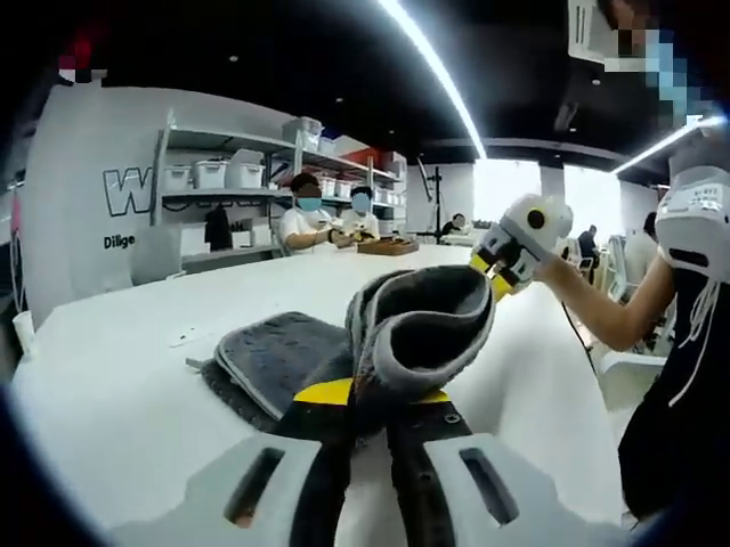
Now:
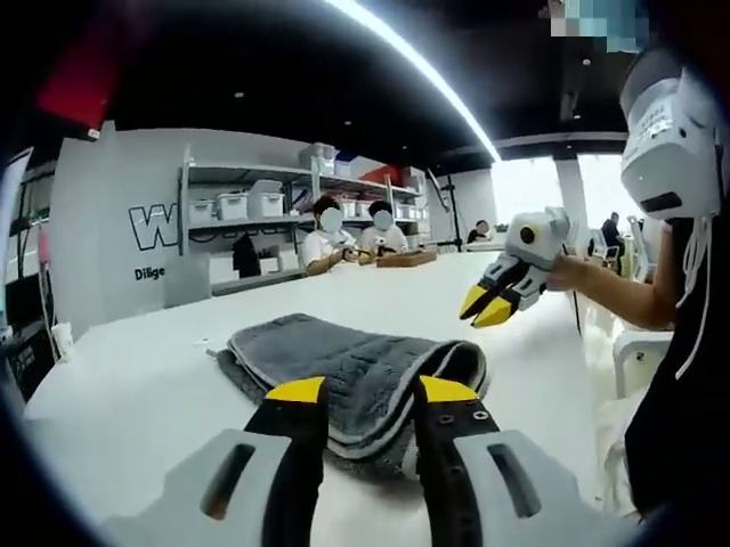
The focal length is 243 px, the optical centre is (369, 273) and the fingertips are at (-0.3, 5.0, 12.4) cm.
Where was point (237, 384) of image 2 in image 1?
[232, 406]
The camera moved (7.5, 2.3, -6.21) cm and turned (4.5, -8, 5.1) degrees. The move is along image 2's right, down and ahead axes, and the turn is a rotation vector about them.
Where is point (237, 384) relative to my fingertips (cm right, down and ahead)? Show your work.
Same point in image 1: (232, 406)
Lens distortion: too large to triangulate
Depth ≈ 24.0 cm
Right of the camera ≈ -16.0 cm
Down from the camera ≈ 13.5 cm
From the fingertips = (right, down, depth) - fingertips = (-16.0, 13.5, 24.0) - (-0.3, 5.0, 12.4) = (-15.7, 8.5, 11.6) cm
Between the fingers? no
